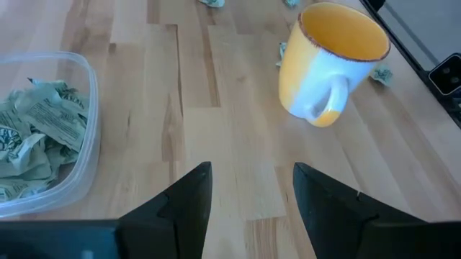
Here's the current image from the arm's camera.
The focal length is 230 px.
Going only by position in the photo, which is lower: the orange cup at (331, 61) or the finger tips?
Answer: The finger tips
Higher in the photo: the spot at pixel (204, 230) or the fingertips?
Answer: The fingertips
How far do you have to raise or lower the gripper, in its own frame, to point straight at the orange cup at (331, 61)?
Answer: 44 mm up
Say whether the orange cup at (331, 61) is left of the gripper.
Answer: No
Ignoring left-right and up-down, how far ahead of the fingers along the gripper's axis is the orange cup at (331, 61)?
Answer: Approximately 104 mm
